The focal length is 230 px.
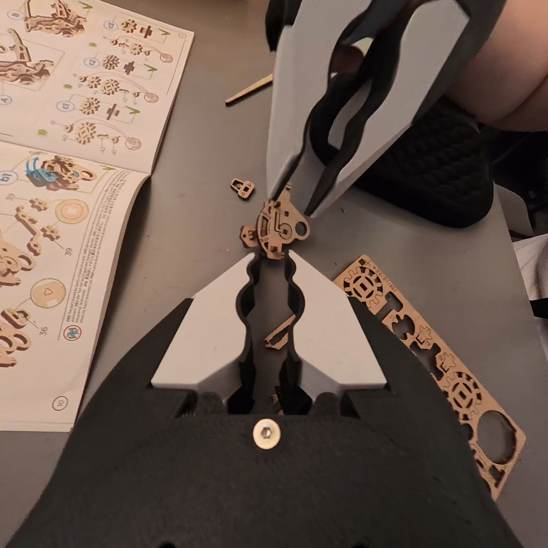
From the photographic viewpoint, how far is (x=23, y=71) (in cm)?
15.5

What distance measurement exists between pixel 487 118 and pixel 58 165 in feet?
1.33

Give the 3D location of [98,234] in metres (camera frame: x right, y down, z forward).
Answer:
(-0.096, -0.022, 0.125)

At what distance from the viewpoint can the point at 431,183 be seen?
0.19m

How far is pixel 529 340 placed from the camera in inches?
7.69

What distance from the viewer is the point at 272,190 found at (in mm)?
118

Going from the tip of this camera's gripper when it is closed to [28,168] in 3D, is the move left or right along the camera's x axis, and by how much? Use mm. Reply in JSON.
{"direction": "left", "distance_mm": 136}

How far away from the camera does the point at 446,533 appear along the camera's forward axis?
3.8 cm

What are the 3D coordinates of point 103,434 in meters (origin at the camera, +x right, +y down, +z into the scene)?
(-0.040, 0.038, 0.054)

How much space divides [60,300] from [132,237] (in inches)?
1.96

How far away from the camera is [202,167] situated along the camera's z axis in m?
0.17

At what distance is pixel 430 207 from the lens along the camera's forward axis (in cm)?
19.7

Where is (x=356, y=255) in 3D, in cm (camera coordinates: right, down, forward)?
(6.5, -1.5, 18.0)

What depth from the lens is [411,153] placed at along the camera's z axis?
199 millimetres

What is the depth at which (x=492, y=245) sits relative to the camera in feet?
0.72

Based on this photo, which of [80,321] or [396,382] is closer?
[396,382]

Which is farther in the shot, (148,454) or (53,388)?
(53,388)

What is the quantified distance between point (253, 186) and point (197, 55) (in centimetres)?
13.7

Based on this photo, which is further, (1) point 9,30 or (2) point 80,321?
(1) point 9,30

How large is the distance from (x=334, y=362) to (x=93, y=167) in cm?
17.5

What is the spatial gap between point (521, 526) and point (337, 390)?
0.693 feet

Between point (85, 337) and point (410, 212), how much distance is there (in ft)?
0.83

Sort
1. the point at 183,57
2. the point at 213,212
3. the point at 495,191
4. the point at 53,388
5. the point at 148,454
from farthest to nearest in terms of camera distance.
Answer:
the point at 495,191 → the point at 183,57 → the point at 213,212 → the point at 53,388 → the point at 148,454

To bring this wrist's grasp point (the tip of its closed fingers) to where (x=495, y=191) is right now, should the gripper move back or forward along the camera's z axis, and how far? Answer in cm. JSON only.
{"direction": "forward", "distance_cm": 8.9}

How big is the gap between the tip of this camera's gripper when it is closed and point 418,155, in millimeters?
162

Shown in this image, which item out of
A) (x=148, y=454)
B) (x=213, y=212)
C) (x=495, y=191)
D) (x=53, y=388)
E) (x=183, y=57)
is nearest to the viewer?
(x=148, y=454)

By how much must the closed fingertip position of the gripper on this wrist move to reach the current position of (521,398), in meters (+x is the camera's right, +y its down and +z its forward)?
(0.191, 0.110, 0.024)
